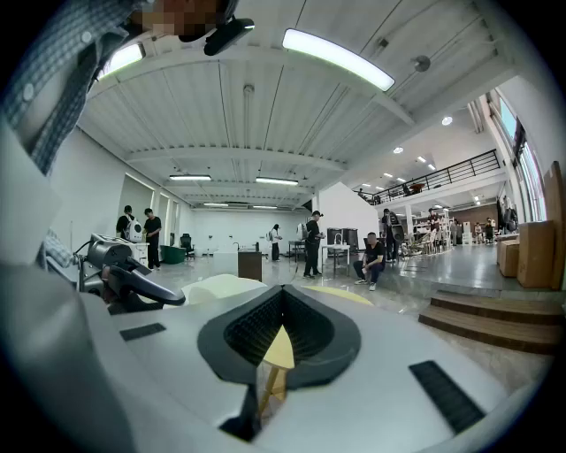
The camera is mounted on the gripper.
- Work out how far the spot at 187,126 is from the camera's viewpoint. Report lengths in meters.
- 1.69 m
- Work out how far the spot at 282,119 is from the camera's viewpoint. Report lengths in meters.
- 1.82 m
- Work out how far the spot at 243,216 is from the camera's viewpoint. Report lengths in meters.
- 5.17 m
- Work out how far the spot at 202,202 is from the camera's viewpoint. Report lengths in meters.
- 4.74 m
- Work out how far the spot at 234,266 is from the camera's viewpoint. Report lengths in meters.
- 3.70 m
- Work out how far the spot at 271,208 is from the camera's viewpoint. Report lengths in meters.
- 5.38 m
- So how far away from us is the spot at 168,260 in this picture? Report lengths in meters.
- 3.83 m
